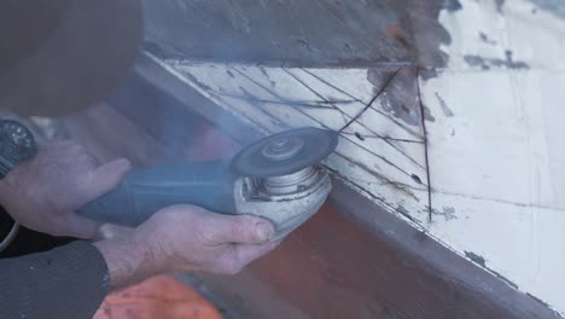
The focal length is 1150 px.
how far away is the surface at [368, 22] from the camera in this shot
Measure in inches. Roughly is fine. 44 inches
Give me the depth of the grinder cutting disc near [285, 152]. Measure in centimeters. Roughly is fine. 129 centimeters
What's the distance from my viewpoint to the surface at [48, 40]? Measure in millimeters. 1773 millimeters
